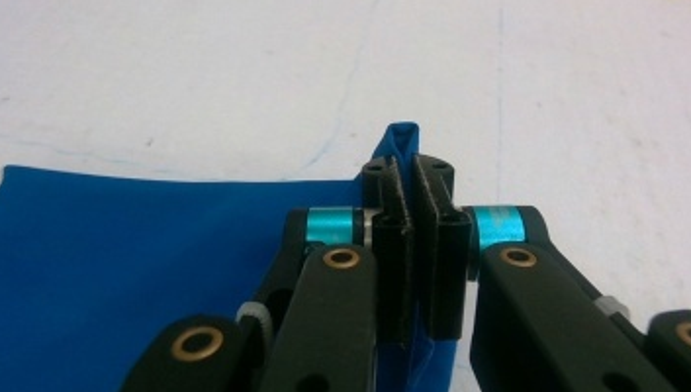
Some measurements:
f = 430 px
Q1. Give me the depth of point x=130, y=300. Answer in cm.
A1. 14.0 cm

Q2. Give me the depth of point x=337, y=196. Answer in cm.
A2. 16.6 cm

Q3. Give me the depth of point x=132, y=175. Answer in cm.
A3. 17.2 cm

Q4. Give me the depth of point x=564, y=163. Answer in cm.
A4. 17.8 cm

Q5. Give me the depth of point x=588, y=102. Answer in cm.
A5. 19.8 cm

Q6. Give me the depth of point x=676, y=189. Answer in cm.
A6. 17.1 cm

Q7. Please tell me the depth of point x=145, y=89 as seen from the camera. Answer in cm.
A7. 20.0 cm

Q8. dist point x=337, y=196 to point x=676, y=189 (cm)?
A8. 14.1 cm

